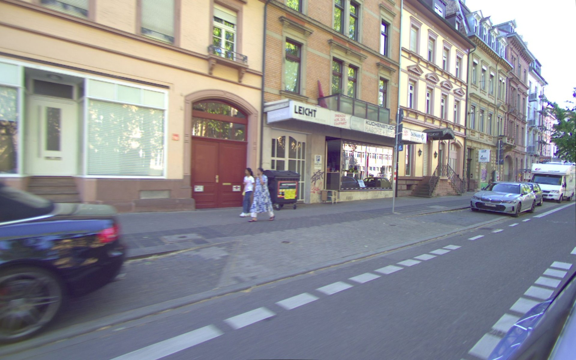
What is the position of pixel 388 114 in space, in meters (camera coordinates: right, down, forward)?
(5.42, -3.11, 15.40)

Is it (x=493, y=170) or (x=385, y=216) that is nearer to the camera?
(x=385, y=216)

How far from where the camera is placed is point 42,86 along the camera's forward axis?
840 cm

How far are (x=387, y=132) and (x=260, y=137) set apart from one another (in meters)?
6.49

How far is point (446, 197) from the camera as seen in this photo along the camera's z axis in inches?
710

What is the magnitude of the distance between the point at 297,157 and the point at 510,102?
31.2 m

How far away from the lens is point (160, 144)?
31.2 ft

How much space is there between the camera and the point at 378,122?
548 inches

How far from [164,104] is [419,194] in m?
16.2

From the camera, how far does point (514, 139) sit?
30614 mm

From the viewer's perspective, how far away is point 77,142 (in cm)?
885

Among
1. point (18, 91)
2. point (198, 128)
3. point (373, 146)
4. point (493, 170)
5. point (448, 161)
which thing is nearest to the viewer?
point (18, 91)

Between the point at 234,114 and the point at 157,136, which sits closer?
the point at 157,136

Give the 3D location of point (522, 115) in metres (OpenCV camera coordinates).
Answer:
(28.30, -6.96, 35.42)

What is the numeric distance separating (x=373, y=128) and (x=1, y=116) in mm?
12775

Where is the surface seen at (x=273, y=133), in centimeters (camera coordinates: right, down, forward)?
(-46, -178, 1268)

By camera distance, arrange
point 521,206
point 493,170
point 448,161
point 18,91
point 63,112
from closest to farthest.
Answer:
point 18,91 → point 63,112 → point 521,206 → point 448,161 → point 493,170

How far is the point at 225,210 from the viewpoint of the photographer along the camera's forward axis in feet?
33.4

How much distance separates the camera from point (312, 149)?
13756mm

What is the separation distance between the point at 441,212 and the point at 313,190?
546 centimetres

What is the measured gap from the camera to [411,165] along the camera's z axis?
800 inches

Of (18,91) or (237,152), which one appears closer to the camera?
(18,91)

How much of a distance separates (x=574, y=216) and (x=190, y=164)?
15.8 metres
